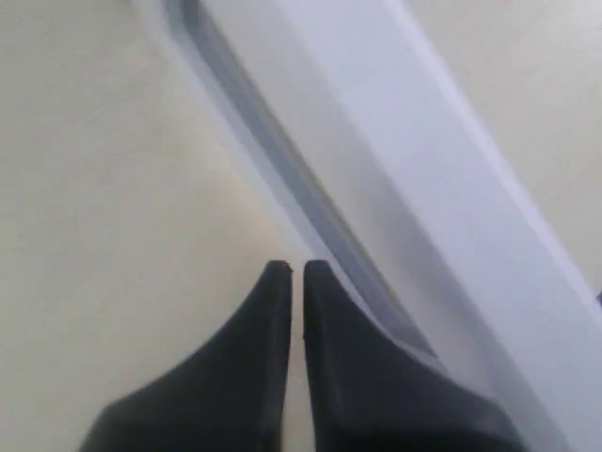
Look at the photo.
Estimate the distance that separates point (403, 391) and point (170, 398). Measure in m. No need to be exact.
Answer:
0.03 m
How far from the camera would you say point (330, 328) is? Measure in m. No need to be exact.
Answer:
0.09 m
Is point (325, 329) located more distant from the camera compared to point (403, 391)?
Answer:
Yes
